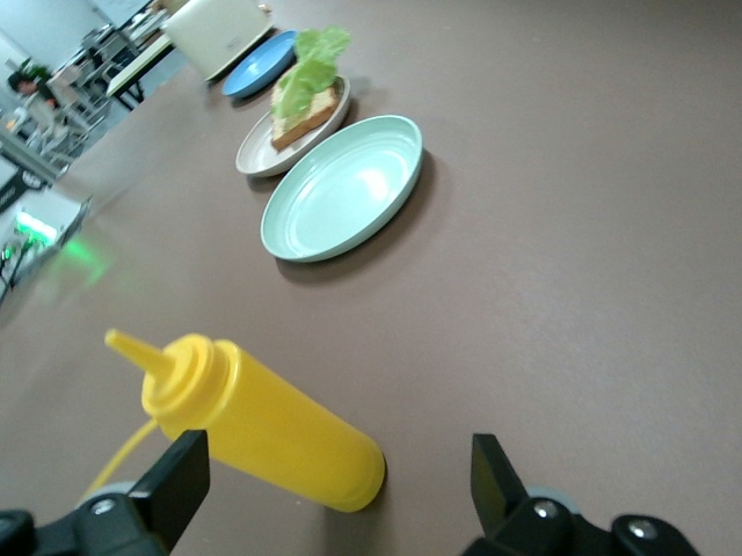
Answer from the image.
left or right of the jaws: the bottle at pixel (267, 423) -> Left, no doubt.
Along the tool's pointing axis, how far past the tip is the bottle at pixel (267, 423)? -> Estimated 3.0 cm.
